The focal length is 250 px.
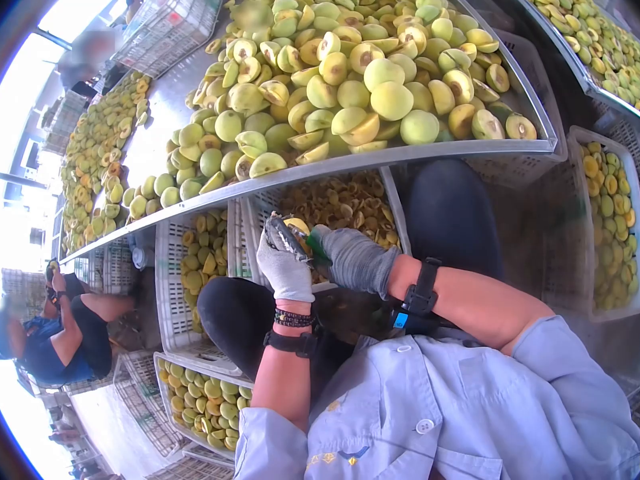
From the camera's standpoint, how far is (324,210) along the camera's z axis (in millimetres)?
624

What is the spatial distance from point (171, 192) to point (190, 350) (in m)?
0.51

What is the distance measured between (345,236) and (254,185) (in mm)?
172

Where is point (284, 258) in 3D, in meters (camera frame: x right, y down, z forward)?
(-0.045, 0.024, 0.311)

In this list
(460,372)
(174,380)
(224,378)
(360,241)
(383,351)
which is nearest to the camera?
(460,372)

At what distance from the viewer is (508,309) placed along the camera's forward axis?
0.669 feet

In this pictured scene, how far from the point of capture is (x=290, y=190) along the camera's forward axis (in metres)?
0.76

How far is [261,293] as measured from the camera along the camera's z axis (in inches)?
15.31

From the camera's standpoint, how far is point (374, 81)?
0.29 meters

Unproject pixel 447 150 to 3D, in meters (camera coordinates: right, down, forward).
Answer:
(0.168, -0.122, 0.282)

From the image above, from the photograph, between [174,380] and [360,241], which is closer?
[360,241]

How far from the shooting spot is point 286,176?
35.6cm

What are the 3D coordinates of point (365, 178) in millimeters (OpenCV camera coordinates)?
(122, -166, 646)

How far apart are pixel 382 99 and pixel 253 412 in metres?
0.45

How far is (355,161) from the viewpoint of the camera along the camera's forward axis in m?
0.32

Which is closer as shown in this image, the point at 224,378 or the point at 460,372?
the point at 460,372

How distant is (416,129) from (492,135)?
0.12 meters

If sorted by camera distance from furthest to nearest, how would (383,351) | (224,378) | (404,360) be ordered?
(224,378)
(383,351)
(404,360)

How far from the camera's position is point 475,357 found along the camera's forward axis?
0.623ft

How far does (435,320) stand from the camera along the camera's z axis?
285mm

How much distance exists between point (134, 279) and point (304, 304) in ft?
3.81

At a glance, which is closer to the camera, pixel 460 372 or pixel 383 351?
pixel 460 372

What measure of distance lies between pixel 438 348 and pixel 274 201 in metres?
0.63
